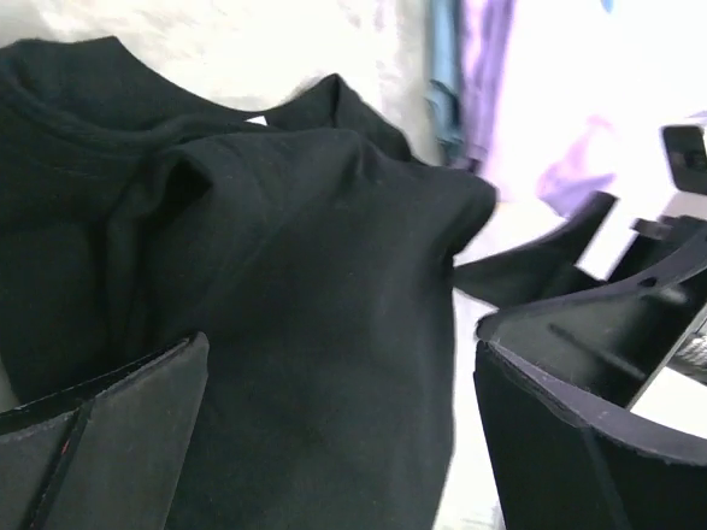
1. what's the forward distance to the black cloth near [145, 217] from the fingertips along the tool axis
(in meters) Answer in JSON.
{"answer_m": 0.023}
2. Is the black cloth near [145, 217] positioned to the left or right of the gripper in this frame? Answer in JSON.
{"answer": "left"}
